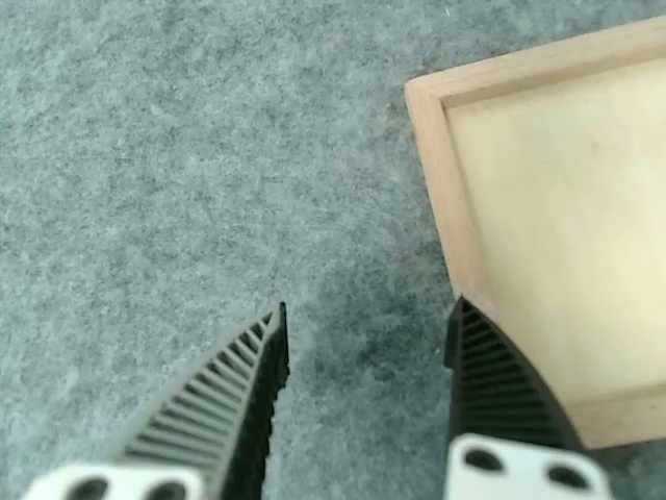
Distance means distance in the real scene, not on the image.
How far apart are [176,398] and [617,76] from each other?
0.526 feet

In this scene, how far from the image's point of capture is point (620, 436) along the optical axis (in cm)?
12.0

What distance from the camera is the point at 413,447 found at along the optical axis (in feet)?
0.448

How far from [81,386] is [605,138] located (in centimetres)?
19.1

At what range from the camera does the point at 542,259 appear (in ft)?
0.463

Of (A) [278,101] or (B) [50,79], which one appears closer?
(A) [278,101]

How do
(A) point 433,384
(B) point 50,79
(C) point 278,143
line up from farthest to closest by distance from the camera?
(B) point 50,79 > (C) point 278,143 > (A) point 433,384

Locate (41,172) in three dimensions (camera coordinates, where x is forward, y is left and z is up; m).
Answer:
(0.184, 0.114, 0.031)

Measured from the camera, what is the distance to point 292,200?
16.2 cm

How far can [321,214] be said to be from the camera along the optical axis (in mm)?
159

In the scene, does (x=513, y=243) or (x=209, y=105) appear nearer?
(x=513, y=243)

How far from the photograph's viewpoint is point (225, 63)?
0.591 feet

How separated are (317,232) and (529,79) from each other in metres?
0.084

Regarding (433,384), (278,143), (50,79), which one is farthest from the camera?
(50,79)

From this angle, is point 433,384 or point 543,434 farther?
point 433,384

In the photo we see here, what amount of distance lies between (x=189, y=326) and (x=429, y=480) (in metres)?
0.089

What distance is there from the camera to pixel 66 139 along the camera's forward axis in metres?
0.185

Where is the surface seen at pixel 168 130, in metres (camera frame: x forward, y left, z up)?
(0.177, 0.062, 0.045)

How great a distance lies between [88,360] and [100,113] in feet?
0.310

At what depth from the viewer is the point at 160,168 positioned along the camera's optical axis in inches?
6.87

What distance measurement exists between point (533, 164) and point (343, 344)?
8.2 centimetres

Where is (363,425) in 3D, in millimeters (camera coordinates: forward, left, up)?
(140, -9, -52)

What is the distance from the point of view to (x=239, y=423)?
87 millimetres
